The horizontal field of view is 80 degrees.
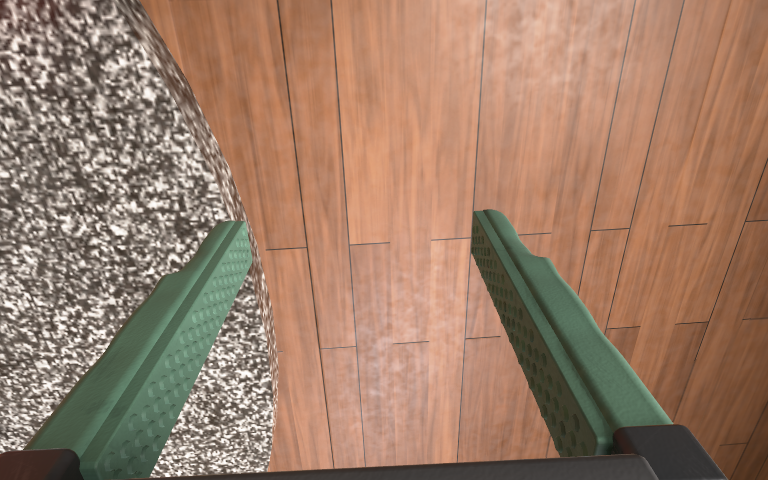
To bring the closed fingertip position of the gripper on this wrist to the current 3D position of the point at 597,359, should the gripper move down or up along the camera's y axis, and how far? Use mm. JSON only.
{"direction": "down", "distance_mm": 25}

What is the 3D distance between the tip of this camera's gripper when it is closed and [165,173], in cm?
31.5

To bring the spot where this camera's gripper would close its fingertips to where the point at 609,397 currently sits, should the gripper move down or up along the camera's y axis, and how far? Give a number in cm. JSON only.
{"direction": "down", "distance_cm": 2.9}

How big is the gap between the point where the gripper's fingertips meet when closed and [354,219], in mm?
1242

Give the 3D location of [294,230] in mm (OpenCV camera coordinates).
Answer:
(-275, -29, 1408)

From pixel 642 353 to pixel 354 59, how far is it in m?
1.49

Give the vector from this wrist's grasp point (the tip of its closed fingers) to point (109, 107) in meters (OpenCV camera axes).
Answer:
(-0.222, -0.110, 0.217)

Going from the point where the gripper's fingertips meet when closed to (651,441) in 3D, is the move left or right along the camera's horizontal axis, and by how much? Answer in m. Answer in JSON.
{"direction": "right", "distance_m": 0.050}

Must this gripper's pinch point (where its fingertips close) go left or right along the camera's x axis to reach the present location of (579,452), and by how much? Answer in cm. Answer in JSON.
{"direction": "right", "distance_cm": 4.3}

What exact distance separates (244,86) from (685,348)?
70.95 inches

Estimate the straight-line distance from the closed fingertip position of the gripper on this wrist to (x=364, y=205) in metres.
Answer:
1.22

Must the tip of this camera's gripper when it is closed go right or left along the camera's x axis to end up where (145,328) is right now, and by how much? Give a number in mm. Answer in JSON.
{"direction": "left", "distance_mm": 46}

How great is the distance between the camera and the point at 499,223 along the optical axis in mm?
152

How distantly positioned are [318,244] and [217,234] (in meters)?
1.29

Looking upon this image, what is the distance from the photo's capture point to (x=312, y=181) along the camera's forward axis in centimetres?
134.1

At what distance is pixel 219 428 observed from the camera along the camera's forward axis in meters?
0.56

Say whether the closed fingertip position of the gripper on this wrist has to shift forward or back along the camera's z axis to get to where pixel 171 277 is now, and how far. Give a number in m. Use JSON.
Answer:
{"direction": "back", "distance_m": 0.041}

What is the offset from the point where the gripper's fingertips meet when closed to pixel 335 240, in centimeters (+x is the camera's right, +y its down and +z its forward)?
(-14.3, 0.3, 126.5)

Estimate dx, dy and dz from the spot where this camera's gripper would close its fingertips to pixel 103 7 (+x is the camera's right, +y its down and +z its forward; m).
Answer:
(-0.207, -0.177, 0.184)

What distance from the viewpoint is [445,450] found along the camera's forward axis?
6.274 feet
